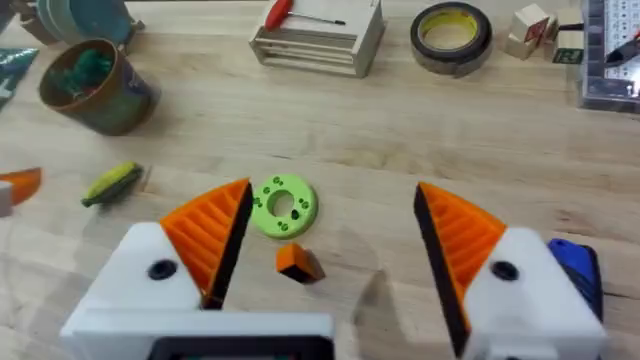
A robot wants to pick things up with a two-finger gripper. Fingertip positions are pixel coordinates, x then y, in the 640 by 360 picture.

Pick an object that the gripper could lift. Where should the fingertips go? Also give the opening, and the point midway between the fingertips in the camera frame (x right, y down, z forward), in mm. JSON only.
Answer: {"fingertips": [[273, 267], [311, 254]], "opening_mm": 44, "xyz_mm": [-35, 96, 402]}

